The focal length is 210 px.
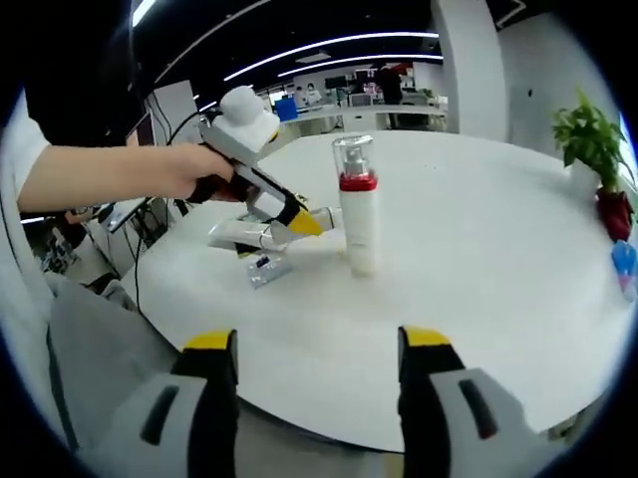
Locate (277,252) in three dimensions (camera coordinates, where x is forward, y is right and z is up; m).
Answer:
(0.338, -0.065, -0.024)

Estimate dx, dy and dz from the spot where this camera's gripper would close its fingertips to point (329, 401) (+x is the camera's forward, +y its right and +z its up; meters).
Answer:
(0.021, 0.000, -0.096)

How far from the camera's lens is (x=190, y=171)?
17.9cm

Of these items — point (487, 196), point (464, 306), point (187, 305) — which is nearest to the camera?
point (464, 306)

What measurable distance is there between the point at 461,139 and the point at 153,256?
4.072 feet

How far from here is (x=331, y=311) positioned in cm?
23.3

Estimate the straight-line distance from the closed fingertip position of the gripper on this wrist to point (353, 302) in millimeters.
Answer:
116

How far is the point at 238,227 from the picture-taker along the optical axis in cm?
37.0

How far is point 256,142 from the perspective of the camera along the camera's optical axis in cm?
19.1

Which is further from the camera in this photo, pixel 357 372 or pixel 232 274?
pixel 232 274

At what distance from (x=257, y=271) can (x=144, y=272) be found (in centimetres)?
33.7

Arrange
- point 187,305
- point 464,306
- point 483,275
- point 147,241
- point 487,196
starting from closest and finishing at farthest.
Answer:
point 464,306
point 483,275
point 187,305
point 487,196
point 147,241

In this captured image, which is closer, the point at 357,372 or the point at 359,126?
the point at 357,372

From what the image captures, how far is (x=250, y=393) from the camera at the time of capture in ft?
0.53

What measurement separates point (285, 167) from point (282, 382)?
0.67 meters

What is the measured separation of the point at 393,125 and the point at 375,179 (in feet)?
10.90

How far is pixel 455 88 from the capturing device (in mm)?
1574

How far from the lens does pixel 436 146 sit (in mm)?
652

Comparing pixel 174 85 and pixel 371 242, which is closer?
pixel 371 242

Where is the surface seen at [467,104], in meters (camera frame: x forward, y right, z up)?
(1.579, 1.742, 1.555)

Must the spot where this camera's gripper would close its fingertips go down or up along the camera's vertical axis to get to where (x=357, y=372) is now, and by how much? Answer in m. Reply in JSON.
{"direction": "down", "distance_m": 0.075}

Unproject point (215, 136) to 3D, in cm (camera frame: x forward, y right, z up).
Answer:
(17.8, -10.3, 10.3)

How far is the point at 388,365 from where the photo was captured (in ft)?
0.54

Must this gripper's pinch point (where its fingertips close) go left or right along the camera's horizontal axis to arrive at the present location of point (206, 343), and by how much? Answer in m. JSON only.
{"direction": "left", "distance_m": 0.066}

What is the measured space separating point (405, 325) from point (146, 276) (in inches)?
20.40

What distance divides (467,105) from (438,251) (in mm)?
2581

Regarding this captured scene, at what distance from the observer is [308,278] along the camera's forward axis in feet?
0.92
